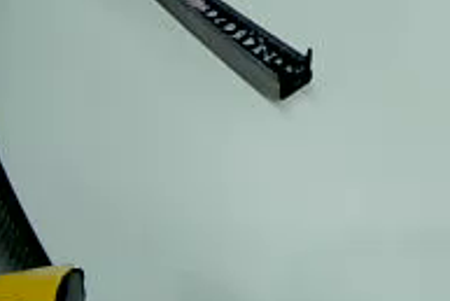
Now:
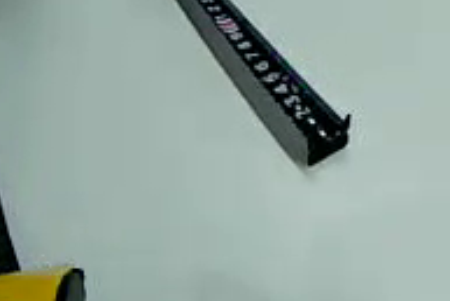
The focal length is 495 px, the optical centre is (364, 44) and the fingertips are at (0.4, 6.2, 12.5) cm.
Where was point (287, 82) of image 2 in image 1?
[254, 36]
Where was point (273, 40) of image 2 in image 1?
[236, 6]
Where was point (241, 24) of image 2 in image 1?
out of view
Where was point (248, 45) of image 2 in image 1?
[215, 13]
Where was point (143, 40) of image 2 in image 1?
[119, 24]
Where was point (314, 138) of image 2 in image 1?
[283, 75]
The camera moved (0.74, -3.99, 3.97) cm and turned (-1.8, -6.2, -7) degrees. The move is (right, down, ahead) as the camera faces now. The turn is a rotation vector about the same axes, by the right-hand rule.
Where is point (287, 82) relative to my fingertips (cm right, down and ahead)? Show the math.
In image 1: (254, 36)
Lens distortion: small
Corrected for the turn = (254, 36) rotated by (1.8, 6.2, 7) degrees = (312, 11)
Disparity in y = 11 - 82 = -71 px
Pixels from centre = 11 - 44 = -33 px
Depth = (focal length * move down - pixels from centre * move ahead) / disparity = (495 * (-3.99) - (-33) * 3.97) / (-71) = (-1975.05 - (-131.01)) / (-71) = -1844.04 / (-71) = 26.0 cm
Right of the camera = (x - centre x) * depth / focal length = (287 - 364) * 26.0 / 495 = -4.0 cm
Down from the camera = (y - centre y) * depth / focal length = (82 - 44) * 26.0 / 495 = 2.0 cm
Offset = (right, down, depth) - fingertips = (-4.0, 2.0, 26.0) - (0.4, 6.2, 12.5) = (-4.4, -4.2, 13.5) cm
Is that point where the fingertips would close? no
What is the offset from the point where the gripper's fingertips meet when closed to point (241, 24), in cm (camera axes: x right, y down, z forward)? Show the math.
In image 1: out of view, so can't triangulate
Depth by eye ~ 28.7 cm
Right of the camera ~ -7.3 cm
Down from the camera ~ -1.2 cm
Offset = (right, down, depth) - fingertips = (-7.3, -1.2, 28.7) - (0.4, 6.2, 12.5) = (-7.7, -7.4, 16.2) cm
Is that point where the fingertips would close? no
